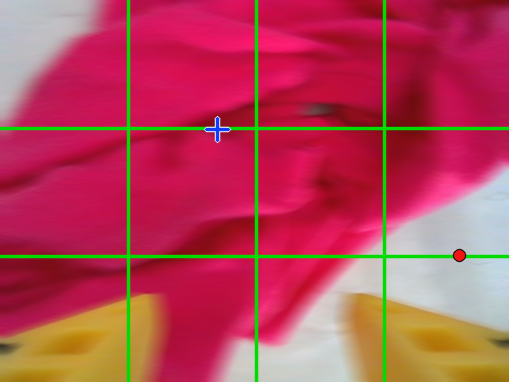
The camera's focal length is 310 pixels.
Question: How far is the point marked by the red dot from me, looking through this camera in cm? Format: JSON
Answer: {"result_cm": 30.9}

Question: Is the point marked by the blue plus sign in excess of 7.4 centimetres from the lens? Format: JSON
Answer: {"result": true}

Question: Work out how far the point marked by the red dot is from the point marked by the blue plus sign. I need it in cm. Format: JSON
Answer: {"result_cm": 28.0}

